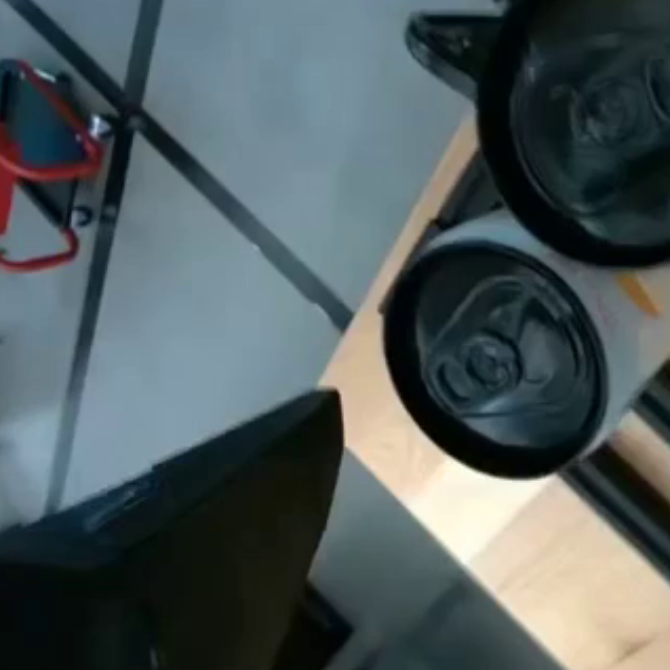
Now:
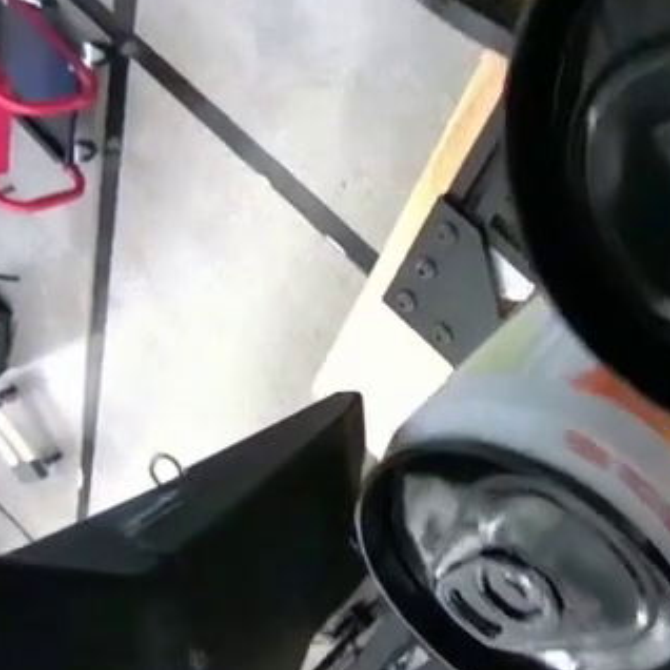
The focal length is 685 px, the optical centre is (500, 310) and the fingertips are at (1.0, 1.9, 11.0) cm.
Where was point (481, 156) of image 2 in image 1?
[462, 187]
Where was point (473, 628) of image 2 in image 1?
[450, 403]
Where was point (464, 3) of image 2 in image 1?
[456, 67]
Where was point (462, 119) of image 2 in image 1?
[440, 176]
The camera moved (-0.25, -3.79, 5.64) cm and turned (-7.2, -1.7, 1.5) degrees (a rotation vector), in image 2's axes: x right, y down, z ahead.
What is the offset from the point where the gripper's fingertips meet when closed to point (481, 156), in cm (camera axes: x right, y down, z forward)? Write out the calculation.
Same point in image 1: (462, 187)
Lens distortion: small
With the camera's turn undone = (462, 187) rotated by (7.2, 1.7, -1.5) degrees = (477, 97)
Disparity in y = 97 - 156 = -59 px
Pixels from centre = 97 - 310 = -213 px
Depth = (focal length * move down - pixels from centre * move ahead) / disparity = (685 * (-3.79) - (-213) * 5.64) / (-59) = (-2596.15 - (-1201.32)) / (-59) = -1394.83 / (-59) = 23.6 cm
Right of the camera = (x - centre x) * depth / focal length = (481 - 500) * 23.6 / 685 = -0.7 cm
Down from the camera = (y - centre y) * depth / focal length = (156 - 310) * 23.6 / 685 = -5.3 cm
From the fingertips = (right, down, depth) - fingertips = (-0.7, -5.3, 23.6) - (1.0, 1.9, 11.0) = (-1.7, -7.2, 12.6) cm
Would closing now pinch that exact spot? no
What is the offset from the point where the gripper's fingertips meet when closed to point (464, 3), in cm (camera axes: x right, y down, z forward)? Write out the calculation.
Same point in image 1: (456, 67)
Lens distortion: small
With the camera's turn undone = (456, 67) rotated by (7.2, 1.7, -1.5) degrees = (467, -33)
Disparity in y = -33 - 3 = -36 px
Pixels from centre = -33 - 310 = -343 px
Depth = (focal length * move down - pixels from centre * move ahead) / disparity = (685 * (-3.79) - (-343) * 5.64) / (-36) = (-2596.15 - (-1934.52)) / (-36) = -661.63 / (-36) = 18.4 cm
Right of the camera = (x - centre x) * depth / focal length = (464 - 500) * 18.4 / 685 = -1.0 cm
Down from the camera = (y - centre y) * depth / focal length = (3 - 310) * 18.4 / 685 = -8.2 cm
From the fingertips = (right, down, depth) - fingertips = (-1.0, -8.2, 18.4) - (1.0, 1.9, 11.0) = (-2.0, -10.1, 7.4) cm
Would closing now pinch that exact spot? no
